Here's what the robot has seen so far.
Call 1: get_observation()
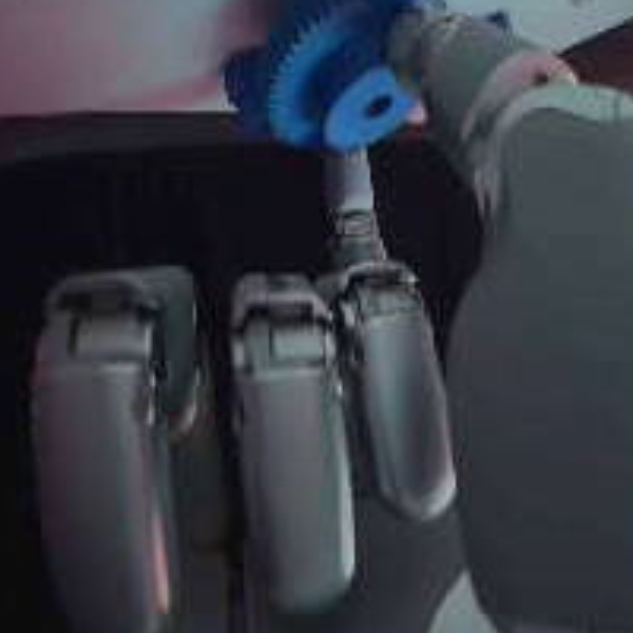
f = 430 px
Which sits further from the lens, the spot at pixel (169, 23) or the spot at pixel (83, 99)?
I think the spot at pixel (83, 99).
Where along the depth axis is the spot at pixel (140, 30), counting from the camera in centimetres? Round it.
Roughly 11 cm from the viewpoint.
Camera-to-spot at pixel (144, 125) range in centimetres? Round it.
Around 17 cm.
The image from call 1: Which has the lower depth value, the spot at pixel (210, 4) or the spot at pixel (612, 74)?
The spot at pixel (210, 4) is closest.
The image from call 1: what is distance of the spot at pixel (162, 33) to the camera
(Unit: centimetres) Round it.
About 11 cm from the camera.
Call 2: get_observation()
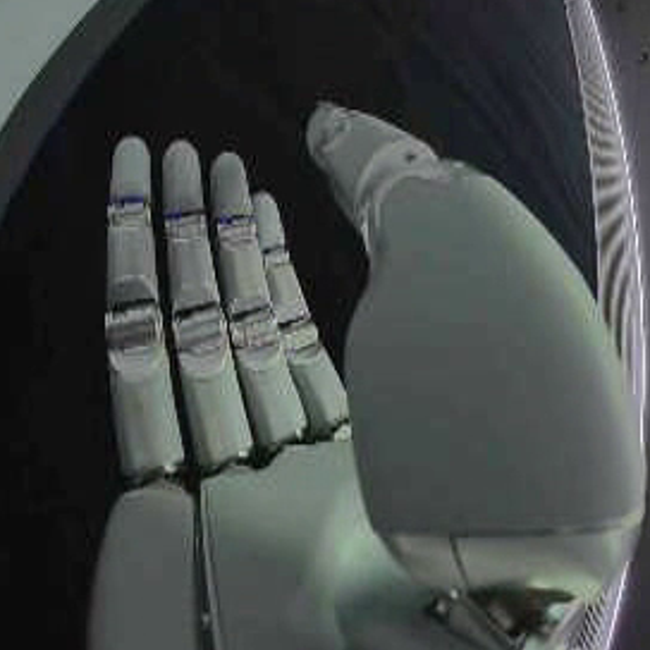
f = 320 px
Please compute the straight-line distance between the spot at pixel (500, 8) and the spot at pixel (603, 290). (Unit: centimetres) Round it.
About 120 cm apart.
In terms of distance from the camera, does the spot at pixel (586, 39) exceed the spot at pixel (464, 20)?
Yes.
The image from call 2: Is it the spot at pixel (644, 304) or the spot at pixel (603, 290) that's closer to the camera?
The spot at pixel (644, 304).
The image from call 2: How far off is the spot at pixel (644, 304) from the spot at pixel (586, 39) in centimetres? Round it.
Straight line: 159 cm.
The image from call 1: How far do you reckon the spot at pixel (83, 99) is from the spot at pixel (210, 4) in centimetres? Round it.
That's roughly 6 cm.
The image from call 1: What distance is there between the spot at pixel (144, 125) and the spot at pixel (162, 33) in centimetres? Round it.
I get 7 cm.
